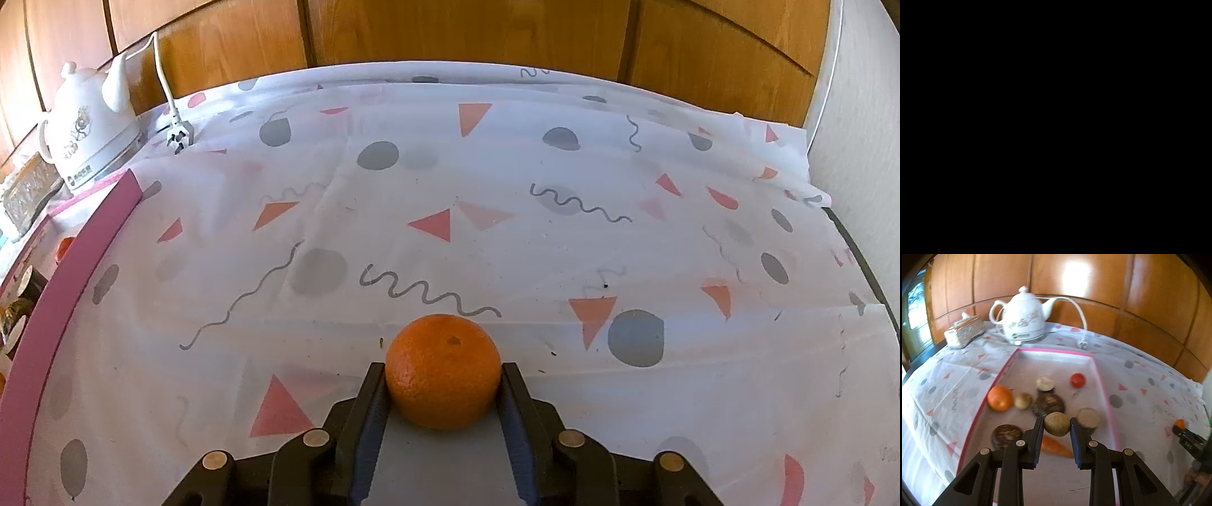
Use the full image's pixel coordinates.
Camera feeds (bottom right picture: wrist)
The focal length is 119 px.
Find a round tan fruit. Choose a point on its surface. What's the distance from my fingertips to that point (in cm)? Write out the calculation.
Where the fingertips would meet: pixel (1055, 419), depth ≈ 13.1 cm
Round tan fruit: pixel (1057, 424), depth ≈ 10.6 cm
Ahead = object depth - fingertip depth = 10.6 - 13.1 = -2.5 cm
Right of the fingertips ≈ 0.2 cm
Down from the fingertips ≈ -0.2 cm
Total distance = √(ahead² + right² + down²) = √((-2.5)² + 0.2² + (-0.2)²) = 2.5 cm
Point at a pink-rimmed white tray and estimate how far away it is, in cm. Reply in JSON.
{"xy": [1102, 390], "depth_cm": 19.4}
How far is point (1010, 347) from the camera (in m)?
0.324
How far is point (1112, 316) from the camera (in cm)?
36.5
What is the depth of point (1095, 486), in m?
0.039
